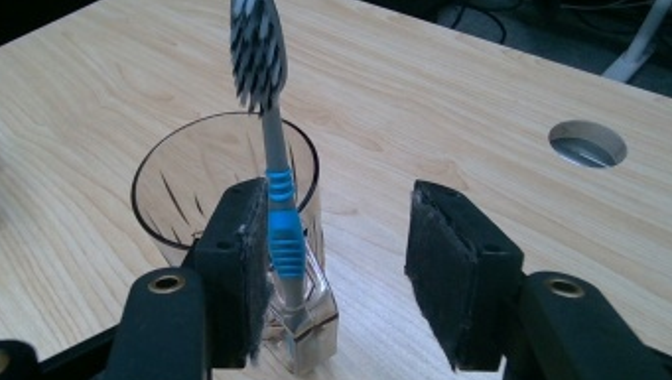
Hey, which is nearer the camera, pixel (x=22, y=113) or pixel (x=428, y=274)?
Pixel (x=428, y=274).

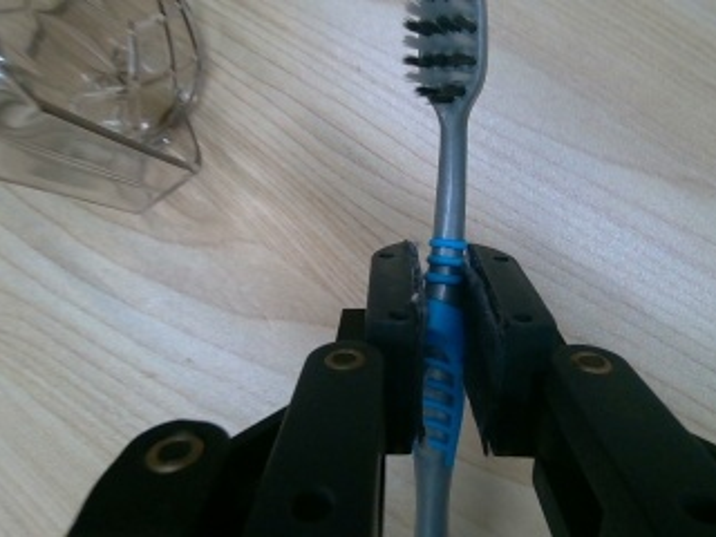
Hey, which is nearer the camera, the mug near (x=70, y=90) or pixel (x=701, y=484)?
Pixel (x=701, y=484).

